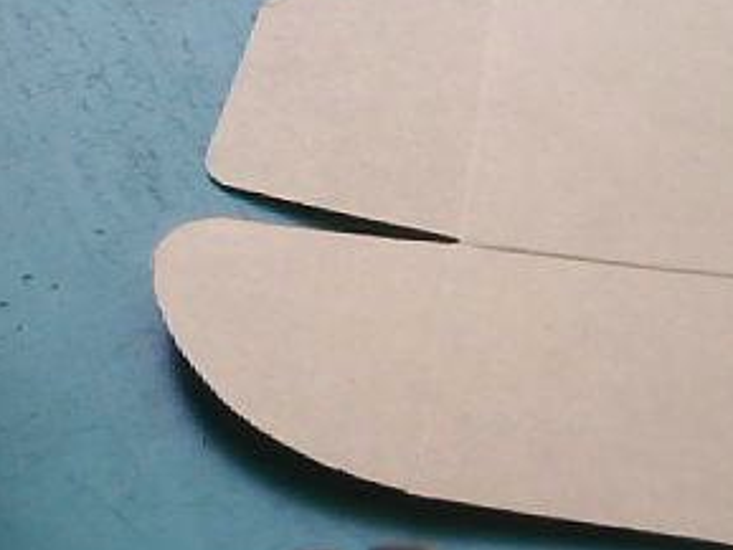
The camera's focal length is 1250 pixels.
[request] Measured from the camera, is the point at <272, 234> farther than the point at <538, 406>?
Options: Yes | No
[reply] Yes
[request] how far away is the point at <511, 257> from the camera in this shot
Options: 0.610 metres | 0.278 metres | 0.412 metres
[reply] 0.412 metres
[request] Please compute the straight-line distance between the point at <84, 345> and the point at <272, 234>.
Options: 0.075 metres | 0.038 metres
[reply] 0.075 metres
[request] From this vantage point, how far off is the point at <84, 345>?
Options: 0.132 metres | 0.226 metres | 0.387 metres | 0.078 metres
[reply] 0.387 metres
